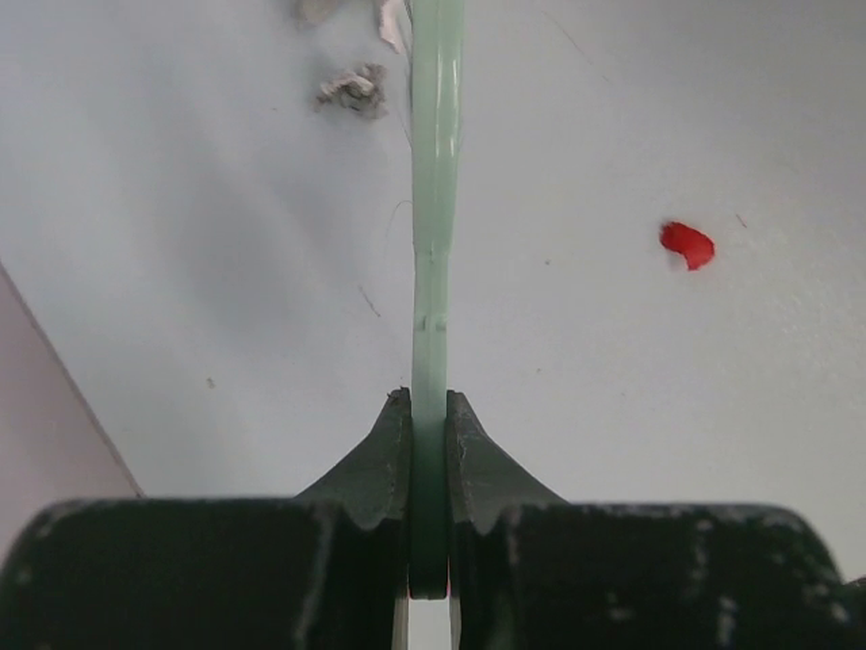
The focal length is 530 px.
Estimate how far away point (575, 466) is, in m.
0.353
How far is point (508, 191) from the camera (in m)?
0.337
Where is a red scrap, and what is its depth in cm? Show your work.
Position in the image: (678, 237)
Opposite edges: (666, 223), (707, 261)
Size in pixels = √((707 - 666)² + (261 - 223)²) = 56 px
Physical size ≈ 3.3 cm
Distance = focal length × physical size / size in pixels = 530 × 3.3 / 56 = 31.2 cm
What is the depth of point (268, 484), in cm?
39.6
